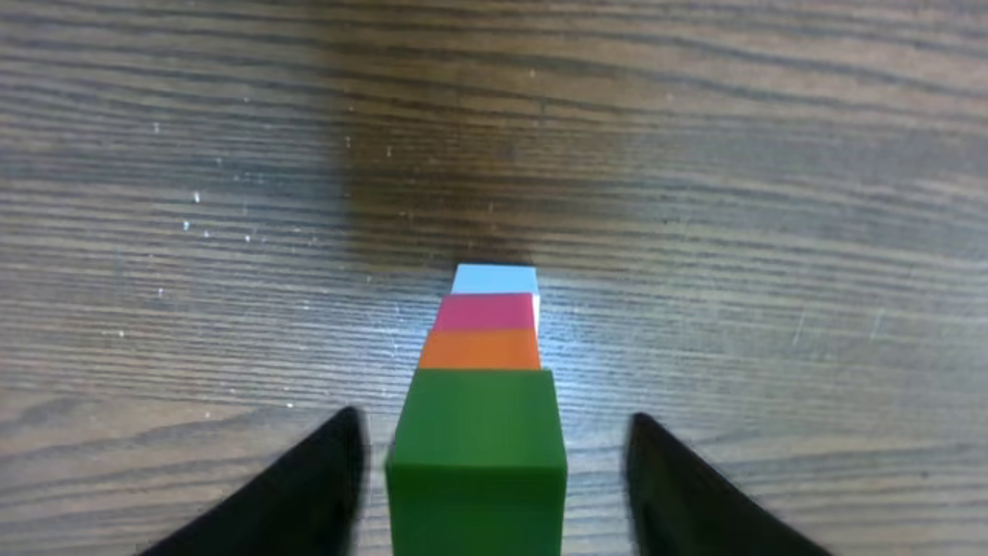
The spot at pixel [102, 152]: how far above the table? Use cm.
0.0 cm

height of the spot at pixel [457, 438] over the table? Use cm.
9.9 cm

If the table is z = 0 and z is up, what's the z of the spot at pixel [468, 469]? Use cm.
10.5 cm

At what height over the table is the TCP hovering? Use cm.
7.8 cm

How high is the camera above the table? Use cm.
16.2 cm

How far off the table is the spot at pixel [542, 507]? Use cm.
10.5 cm

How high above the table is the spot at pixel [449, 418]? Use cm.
9.5 cm

